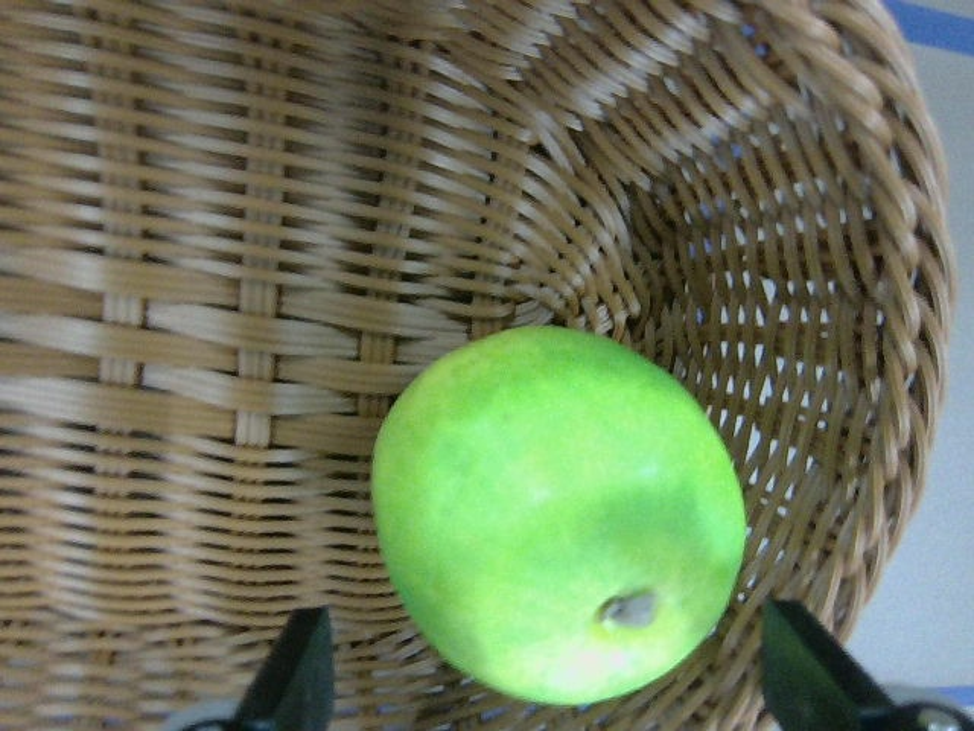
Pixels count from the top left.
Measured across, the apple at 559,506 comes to 8 centimeters.
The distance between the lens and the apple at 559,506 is 13 centimeters.
